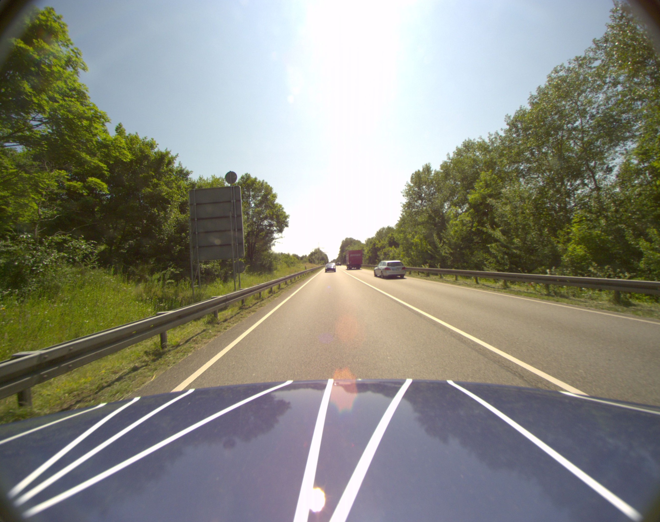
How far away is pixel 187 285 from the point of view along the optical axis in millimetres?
11582

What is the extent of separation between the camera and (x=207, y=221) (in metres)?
10.9

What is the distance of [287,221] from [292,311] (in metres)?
21.2

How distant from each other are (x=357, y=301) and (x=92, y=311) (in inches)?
333

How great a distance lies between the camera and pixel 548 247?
1270cm

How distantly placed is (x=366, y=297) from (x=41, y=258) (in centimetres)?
1106

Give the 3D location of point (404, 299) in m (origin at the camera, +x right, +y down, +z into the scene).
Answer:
(3.08, 1.50, 9.76)

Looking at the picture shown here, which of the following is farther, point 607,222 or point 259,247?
point 259,247

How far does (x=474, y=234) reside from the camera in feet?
66.5

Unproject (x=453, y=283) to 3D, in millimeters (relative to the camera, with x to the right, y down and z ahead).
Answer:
(7348, 1193, 13905)

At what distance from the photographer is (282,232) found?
27928 mm

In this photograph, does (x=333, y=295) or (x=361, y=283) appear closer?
(x=333, y=295)

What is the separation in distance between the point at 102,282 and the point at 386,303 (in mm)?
9989

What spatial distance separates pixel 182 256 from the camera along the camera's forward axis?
11953 mm

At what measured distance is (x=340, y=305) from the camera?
8.82 metres

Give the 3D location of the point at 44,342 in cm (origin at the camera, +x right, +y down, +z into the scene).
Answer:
(-572, 158, 463)

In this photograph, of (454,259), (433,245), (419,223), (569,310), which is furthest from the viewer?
(419,223)

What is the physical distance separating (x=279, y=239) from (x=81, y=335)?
27723 mm

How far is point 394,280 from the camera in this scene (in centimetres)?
1856

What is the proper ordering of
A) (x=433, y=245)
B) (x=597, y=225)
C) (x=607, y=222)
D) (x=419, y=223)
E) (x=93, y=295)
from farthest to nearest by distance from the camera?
(x=419, y=223), (x=433, y=245), (x=597, y=225), (x=607, y=222), (x=93, y=295)

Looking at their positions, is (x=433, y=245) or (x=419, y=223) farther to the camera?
(x=419, y=223)

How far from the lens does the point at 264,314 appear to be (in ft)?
25.5

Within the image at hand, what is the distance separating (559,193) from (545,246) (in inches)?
132
